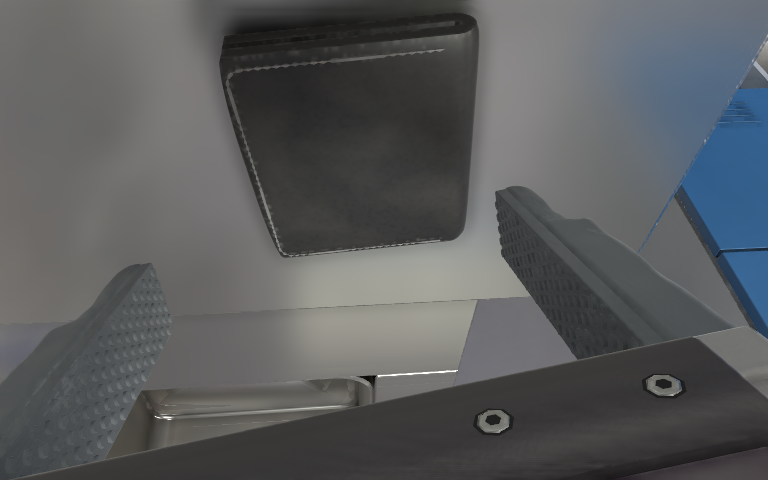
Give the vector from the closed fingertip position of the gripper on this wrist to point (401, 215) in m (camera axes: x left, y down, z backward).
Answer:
(-0.025, -0.017, -0.072)

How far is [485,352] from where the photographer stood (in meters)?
1.075

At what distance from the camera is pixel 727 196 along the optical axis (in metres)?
0.796

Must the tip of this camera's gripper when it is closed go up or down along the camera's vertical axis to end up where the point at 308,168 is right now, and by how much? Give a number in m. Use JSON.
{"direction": "up", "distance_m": 0.035}

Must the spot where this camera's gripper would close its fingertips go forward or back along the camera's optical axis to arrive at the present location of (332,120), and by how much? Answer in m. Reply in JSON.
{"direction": "forward", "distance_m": 0.028}

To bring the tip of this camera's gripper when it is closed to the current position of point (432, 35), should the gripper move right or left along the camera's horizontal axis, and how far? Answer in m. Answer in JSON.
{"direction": "right", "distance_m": 0.034}

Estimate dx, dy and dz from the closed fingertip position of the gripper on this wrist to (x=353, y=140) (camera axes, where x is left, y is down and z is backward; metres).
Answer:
(-0.005, -0.045, -0.036)

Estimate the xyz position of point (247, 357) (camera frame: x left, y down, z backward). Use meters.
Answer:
(0.101, 0.087, -0.417)

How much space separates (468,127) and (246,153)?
0.289 ft

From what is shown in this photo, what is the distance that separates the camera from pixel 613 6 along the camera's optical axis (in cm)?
20.7

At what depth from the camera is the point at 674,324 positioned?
0.095m

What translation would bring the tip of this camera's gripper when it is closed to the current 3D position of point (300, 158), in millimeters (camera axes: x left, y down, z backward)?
(16, -39, -41)

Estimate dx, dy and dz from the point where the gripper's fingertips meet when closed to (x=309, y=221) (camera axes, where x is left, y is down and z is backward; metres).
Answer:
(0.016, -0.015, -0.070)

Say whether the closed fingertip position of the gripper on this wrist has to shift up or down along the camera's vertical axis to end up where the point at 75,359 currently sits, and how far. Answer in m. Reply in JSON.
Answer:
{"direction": "down", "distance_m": 0.021}

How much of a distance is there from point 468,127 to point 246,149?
3.44 inches

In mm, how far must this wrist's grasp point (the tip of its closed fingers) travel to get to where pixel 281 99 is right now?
63

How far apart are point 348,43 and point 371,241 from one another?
103 mm

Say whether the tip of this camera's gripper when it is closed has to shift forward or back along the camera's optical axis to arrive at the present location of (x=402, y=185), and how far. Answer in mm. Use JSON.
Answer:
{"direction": "forward", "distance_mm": 57}

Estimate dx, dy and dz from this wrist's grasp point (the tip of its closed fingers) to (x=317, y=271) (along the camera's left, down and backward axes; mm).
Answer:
(20, 11, -128)

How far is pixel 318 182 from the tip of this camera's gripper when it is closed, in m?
0.061
